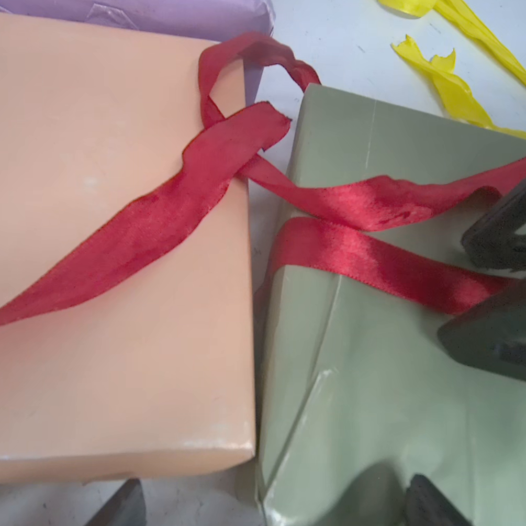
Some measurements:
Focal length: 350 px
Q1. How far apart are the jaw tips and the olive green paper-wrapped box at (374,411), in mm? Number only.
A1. 44

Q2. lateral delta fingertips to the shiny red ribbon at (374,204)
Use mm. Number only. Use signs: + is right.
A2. 47

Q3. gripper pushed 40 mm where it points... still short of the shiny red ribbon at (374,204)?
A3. yes

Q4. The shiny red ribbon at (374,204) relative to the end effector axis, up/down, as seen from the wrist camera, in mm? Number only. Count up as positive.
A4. 53

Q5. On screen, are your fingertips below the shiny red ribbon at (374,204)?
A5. yes

